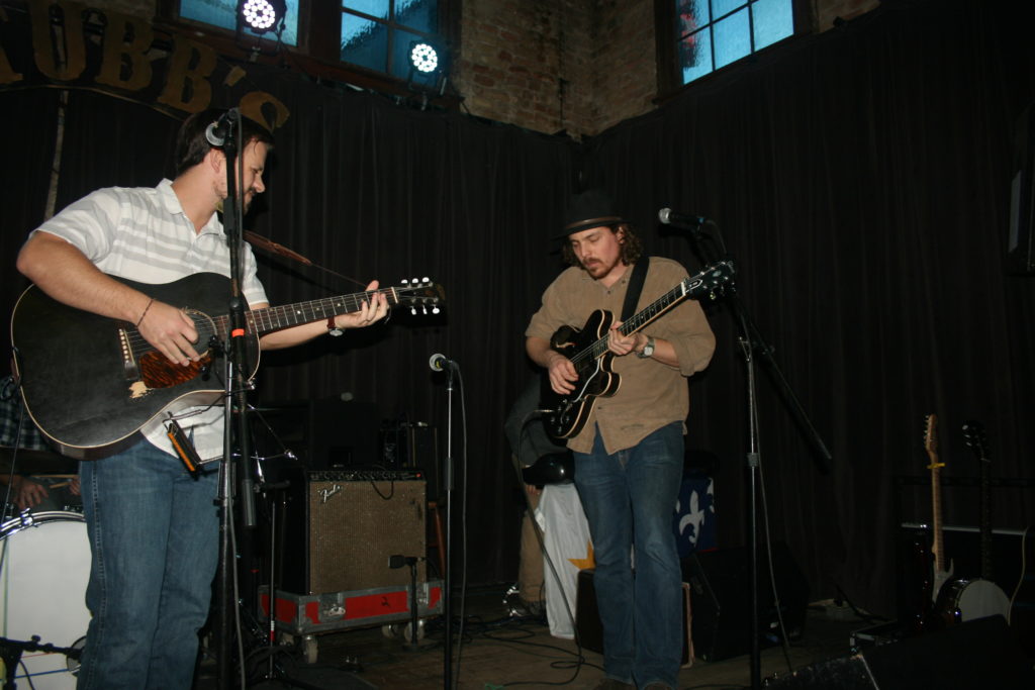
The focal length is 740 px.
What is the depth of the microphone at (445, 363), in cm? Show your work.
Edge pixels: (429, 367), (458, 364)
Physical span across the line of sight ~ 10.5 cm
Apparent span = sqrt((458 - 429)**2 + (367 - 364)**2) = 29 px
Depth = focal length * physical span / apparent span = 740 * 10.5 / 29 = 267.9 cm
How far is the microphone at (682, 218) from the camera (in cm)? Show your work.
Edge pixels: (657, 212), (703, 225)
Physical span across the line of sight ~ 17.7 cm
Apparent span = sqrt((703 - 657)**2 + (225 - 212)**2) = 48 px
Depth = focal length * physical span / apparent span = 740 * 17.7 / 48 = 272.9 cm
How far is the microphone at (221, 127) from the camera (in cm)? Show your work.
Edge pixels: (232, 111), (210, 145)
Physical span across the line of sight ~ 10.7 cm
Apparent span = sqrt((232 - 210)**2 + (145 - 111)**2) = 40 px
Depth = focal length * physical span / apparent span = 740 * 10.7 / 40 = 197.9 cm
